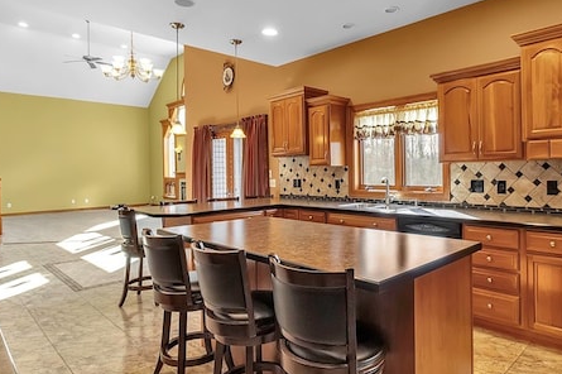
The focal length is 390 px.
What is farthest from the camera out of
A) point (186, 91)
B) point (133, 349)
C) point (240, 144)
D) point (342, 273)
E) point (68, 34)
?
point (68, 34)

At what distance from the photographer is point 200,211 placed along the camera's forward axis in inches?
173

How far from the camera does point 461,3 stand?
3782 millimetres

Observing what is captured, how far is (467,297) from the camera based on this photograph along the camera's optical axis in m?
2.05

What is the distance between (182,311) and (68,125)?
39.9 feet

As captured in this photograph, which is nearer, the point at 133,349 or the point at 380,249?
the point at 380,249

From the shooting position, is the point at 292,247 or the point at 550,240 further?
the point at 550,240

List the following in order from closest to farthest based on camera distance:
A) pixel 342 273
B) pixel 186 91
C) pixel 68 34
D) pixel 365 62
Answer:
pixel 342 273
pixel 365 62
pixel 186 91
pixel 68 34

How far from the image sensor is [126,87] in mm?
13048

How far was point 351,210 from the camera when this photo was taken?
4.25 metres

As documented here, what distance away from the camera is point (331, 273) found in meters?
1.40

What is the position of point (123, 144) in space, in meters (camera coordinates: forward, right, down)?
(13.73, -5.25, -1.44)

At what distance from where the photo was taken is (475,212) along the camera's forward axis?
3.53 metres

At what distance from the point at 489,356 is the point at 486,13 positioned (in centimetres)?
322

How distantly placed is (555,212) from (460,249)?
6.63ft

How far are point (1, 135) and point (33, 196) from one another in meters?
1.86

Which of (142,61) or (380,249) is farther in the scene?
(142,61)

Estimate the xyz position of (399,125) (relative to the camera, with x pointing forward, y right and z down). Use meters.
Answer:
(4.57, 1.46, -0.75)

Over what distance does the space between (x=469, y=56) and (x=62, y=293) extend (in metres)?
5.19

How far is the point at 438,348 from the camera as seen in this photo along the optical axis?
1.82 meters

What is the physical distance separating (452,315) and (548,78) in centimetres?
219

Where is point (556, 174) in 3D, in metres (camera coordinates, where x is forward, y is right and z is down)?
(3.21, 2.48, -0.11)

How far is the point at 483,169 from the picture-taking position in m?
3.74
